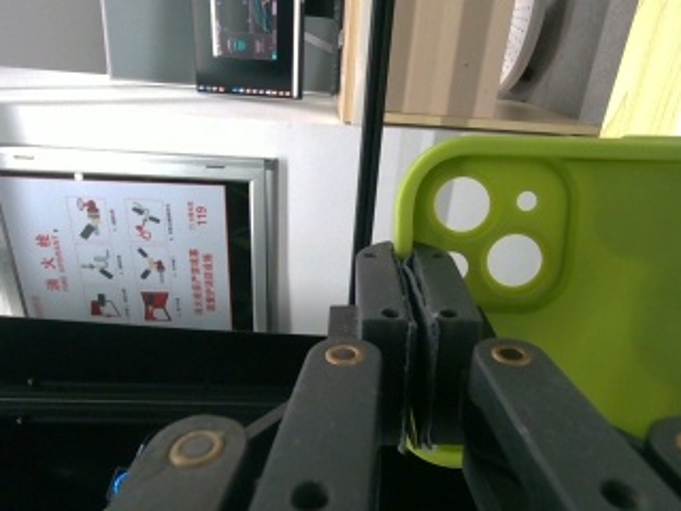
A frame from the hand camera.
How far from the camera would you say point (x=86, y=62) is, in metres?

Point (x=86, y=62) sits about 1.880 metres away.

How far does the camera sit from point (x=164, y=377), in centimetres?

Approximately 126.4 centimetres.

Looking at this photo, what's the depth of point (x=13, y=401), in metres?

1.157 metres, roughly.

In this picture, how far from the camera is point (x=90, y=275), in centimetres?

It's about 136.7 centimetres away.

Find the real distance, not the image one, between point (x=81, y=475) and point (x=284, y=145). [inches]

38.3 inches

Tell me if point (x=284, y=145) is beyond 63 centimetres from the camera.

Yep.

